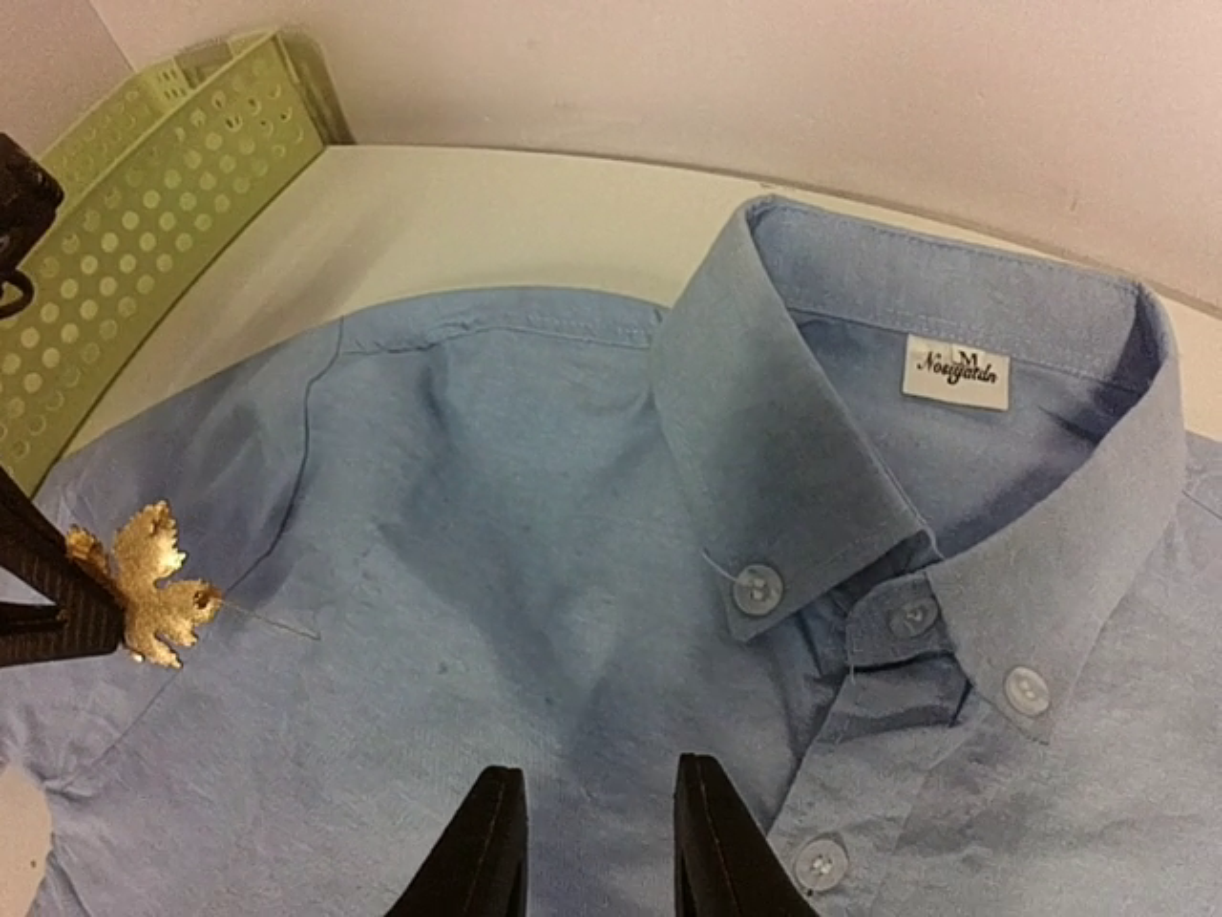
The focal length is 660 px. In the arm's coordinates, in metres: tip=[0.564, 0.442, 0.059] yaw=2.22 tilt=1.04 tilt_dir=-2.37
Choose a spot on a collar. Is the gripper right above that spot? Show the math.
Collar: pixel (841, 440)
Where the gripper would land: (638, 806)
Offset right in the picture: about 0.053 m
Offset up in the picture: about 0.069 m
Picture right, in the arm's axes = (cos(yaw), sin(yaw)) = (cos(2.22), sin(2.22)) = (-0.605, 0.797)
Picture up, in the arm's axes = (-sin(yaw), cos(yaw)) = (-0.797, -0.605)
Move = offset right * picture right + offset up * picture up = 0.053 * (-0.605, 0.797) + 0.069 * (-0.797, -0.605) = (-0.087, 0.000) m
New position = tip + move = (0.564, 0.442) + (-0.087, 0.000) = (0.477, 0.442) m
Distance to move = sqrt((-0.087)^2 + 0.000^2) = 0.087 m
Lined up (within 0.02 m)? 0.087 >= 0.02, so no
